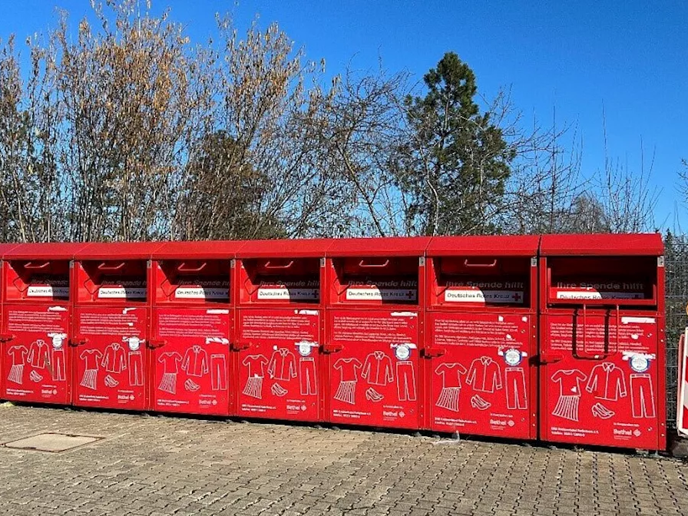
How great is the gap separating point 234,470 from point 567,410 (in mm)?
3181

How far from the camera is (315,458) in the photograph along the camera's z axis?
6820mm

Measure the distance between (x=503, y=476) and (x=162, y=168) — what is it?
8.78 m

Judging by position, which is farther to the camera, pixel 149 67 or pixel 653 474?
pixel 149 67

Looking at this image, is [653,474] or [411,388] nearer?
[653,474]

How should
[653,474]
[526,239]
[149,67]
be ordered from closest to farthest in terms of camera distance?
1. [653,474]
2. [526,239]
3. [149,67]

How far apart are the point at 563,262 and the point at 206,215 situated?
783cm

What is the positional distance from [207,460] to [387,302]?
8.57 feet

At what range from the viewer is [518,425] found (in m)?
7.49

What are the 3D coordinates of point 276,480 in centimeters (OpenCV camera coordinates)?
(-53, 175, 604)

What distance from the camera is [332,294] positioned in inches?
325

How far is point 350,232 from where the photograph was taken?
14.4 meters

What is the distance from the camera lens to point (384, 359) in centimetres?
797

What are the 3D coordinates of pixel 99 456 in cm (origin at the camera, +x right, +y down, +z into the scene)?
(-219, 178, 685)

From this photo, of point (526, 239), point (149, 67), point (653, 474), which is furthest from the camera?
point (149, 67)

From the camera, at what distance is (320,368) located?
8.18m

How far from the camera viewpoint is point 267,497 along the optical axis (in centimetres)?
556

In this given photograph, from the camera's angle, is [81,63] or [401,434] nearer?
[401,434]

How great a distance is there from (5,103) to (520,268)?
9624 millimetres

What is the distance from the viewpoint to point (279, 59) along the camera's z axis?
45.6ft

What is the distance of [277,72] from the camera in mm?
13827

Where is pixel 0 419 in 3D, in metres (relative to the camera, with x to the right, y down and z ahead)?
(-3.91, 1.84, 8.65)

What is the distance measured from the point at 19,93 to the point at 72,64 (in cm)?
108
